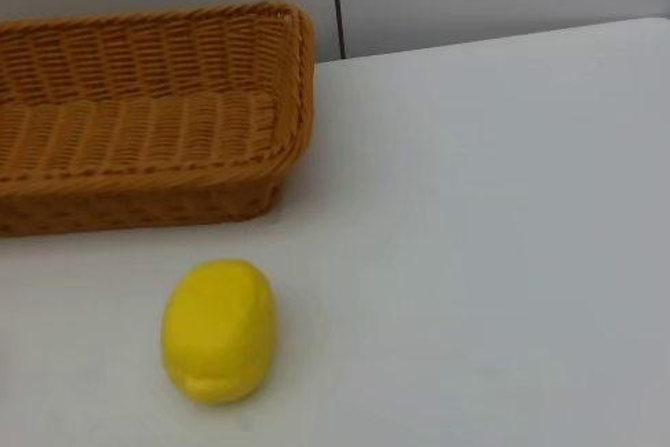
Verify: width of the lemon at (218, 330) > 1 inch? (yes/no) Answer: Yes.
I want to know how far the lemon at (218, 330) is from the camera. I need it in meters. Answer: 0.419 meters.
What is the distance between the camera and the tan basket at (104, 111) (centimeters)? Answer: 65.2 centimeters.
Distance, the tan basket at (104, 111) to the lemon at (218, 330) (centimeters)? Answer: 30.8 centimeters.
